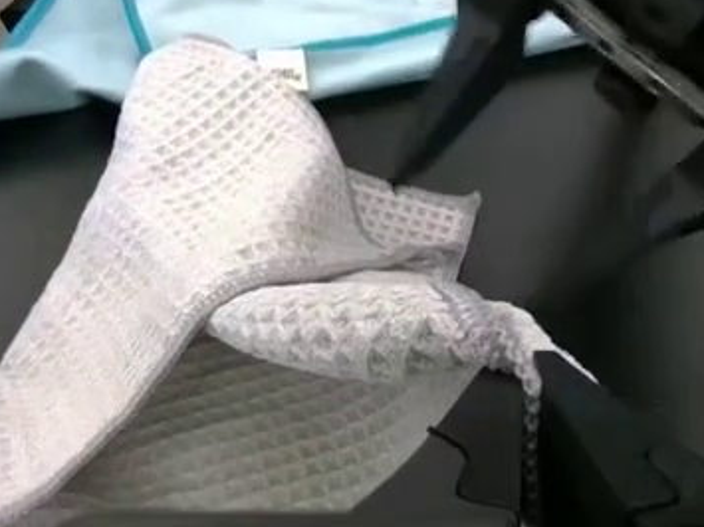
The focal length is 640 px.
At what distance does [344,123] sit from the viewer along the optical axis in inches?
13.55

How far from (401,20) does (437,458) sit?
0.351 meters

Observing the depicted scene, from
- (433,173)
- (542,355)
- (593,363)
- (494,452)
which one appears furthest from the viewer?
(433,173)

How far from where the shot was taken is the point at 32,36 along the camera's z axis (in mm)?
368

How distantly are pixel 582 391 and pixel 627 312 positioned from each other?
20.0cm

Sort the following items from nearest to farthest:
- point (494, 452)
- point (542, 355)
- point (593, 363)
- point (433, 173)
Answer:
1. point (494, 452)
2. point (542, 355)
3. point (593, 363)
4. point (433, 173)

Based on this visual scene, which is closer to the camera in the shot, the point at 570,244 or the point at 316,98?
the point at 570,244

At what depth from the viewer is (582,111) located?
34.3cm

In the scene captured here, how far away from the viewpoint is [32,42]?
0.364m

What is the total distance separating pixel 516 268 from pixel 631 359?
6.4cm

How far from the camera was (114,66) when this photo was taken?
1.133 ft

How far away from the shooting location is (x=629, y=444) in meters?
0.066

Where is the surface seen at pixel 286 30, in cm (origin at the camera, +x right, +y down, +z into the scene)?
(-3.5, -13.0, 36.9)

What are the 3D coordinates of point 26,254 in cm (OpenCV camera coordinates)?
(-13.8, -0.4, 30.2)

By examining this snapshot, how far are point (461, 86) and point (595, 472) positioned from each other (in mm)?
157

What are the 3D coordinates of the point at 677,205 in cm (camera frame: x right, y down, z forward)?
(9.6, -1.7, 17.7)

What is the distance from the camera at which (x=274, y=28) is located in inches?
14.51

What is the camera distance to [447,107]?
8.02 inches

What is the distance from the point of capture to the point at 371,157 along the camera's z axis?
32.7 cm

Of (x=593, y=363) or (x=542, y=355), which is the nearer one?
(x=542, y=355)

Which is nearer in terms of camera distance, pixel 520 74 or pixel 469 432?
pixel 469 432

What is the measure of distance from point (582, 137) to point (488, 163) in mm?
56

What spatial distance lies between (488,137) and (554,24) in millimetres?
93
